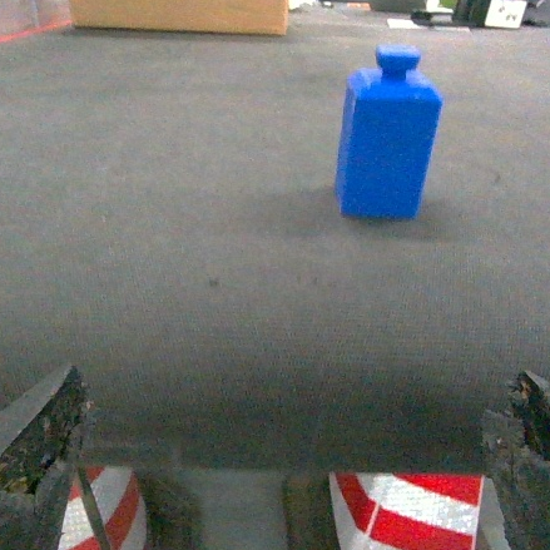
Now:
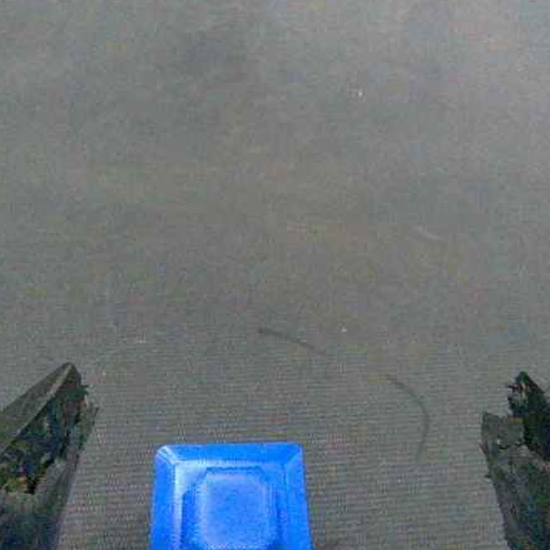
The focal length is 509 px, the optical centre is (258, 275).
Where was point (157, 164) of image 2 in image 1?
[309, 103]
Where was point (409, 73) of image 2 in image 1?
[474, 85]
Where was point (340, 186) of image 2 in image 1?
hidden
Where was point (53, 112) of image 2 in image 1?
[235, 89]
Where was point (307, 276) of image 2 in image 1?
hidden
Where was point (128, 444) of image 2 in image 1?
[322, 168]
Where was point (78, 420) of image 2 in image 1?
on the gripper
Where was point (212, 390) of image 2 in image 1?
hidden
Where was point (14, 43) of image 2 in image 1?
[201, 71]
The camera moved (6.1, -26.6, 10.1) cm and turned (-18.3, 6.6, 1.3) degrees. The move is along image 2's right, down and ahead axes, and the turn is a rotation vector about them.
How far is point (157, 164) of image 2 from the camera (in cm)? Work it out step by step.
Same point in image 1: (309, 103)
Lens distortion: small
With the camera's turn undone = (309, 103) rotated by (18.3, -6.6, -1.3) degrees = (247, -107)
Disparity in y = -107 − 164 = -271 px
Pixels from centre = -107 − 275 = -382 px
Depth = (focal length × move down − pixels from centre × move ahead) / disparity = (509 × (-26.6) − (-382) × 10.1) / (-271) = (-13539.4 − (-3858.2)) / (-271) = -9681.2 / (-271) = 35.7 cm
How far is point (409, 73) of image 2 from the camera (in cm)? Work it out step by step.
Same point in image 1: (474, 85)
Lens distortion: small
With the camera's turn undone = (474, 85) rotated by (18.3, -6.6, -1.3) degrees = (435, -124)
Disparity in y = -124 − 73 = -197 px
Pixels from centre = -124 − 275 = -399 px
Depth = (focal length × move down − pixels from centre × move ahead) / disparity = (509 × (-26.6) − (-399) × 10.1) / (-197) = (-13539.4 − (-4029.9)) / (-197) = -9509.5 / (-197) = 48.3 cm
